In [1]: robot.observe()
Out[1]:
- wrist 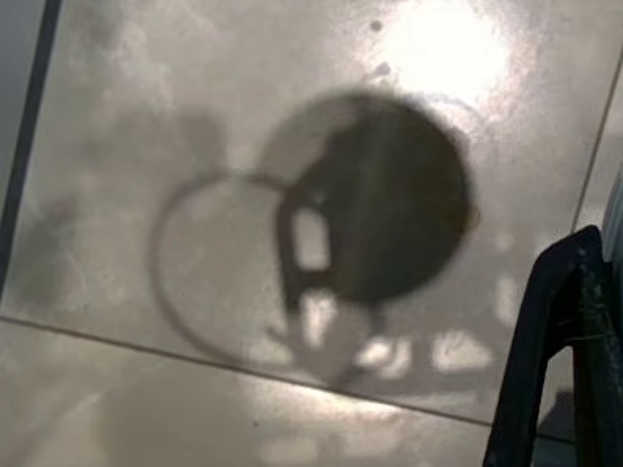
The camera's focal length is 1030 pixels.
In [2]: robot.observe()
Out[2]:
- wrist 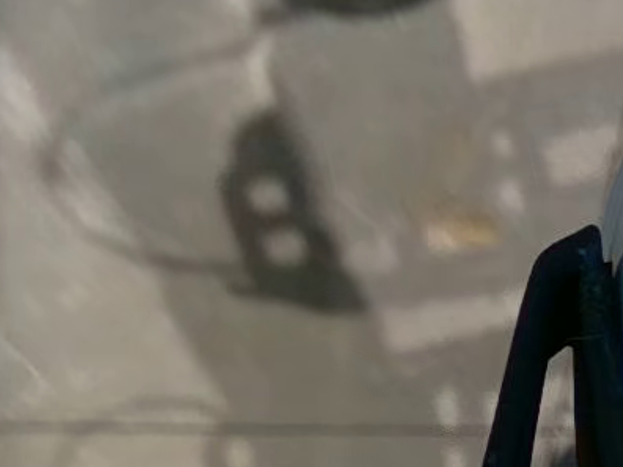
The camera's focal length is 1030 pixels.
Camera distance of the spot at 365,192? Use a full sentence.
The spot at 365,192 appears at a camera distance of 585 mm.
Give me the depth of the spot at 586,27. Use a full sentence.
In camera coordinates, the spot at 586,27 has a depth of 549 mm.
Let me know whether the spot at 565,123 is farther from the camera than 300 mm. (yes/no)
yes
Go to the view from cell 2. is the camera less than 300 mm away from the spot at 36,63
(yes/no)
no
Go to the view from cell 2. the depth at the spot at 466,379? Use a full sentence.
Along the camera's viewing axis, the spot at 466,379 is 642 mm out.
